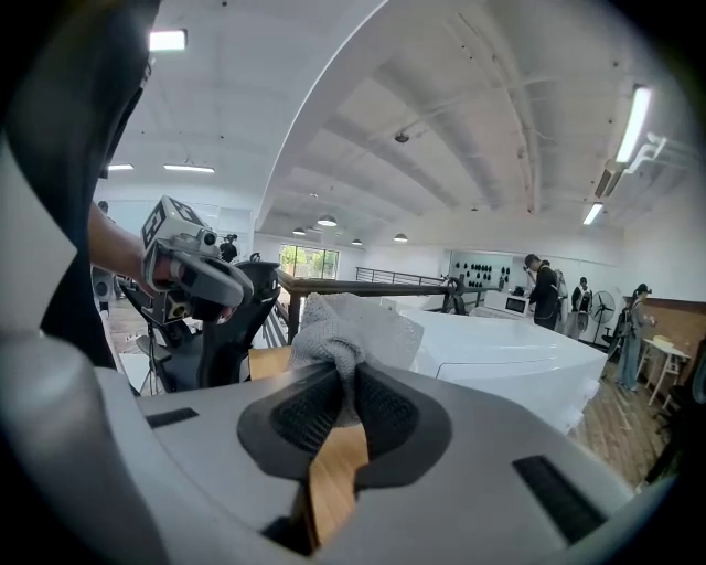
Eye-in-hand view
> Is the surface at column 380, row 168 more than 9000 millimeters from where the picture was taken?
No
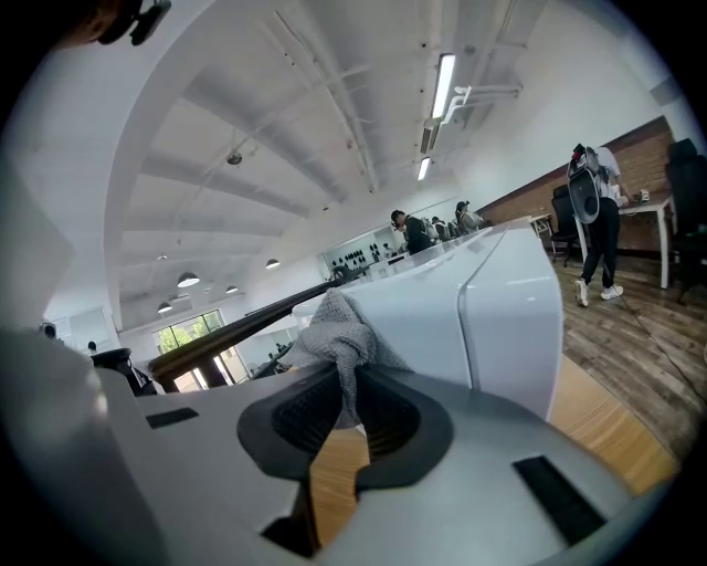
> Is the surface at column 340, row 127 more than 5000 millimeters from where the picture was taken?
No
